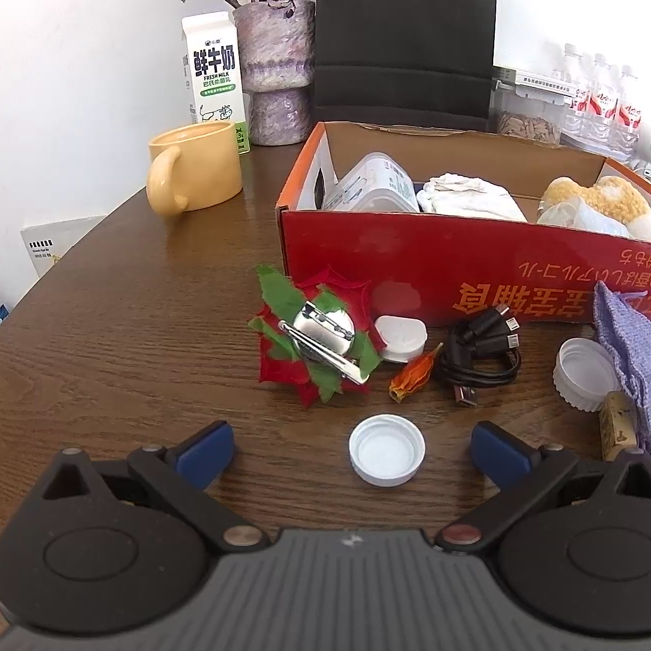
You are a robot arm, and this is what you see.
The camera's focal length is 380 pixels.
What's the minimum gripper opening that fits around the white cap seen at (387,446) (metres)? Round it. 0.03 metres.
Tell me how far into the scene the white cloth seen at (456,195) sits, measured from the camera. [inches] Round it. 9 inches.
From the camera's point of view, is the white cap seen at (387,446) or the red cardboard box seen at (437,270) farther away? The red cardboard box.
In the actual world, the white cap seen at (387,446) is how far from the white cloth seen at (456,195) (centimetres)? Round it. 17 centimetres.
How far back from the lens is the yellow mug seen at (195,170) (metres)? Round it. 0.31 metres.
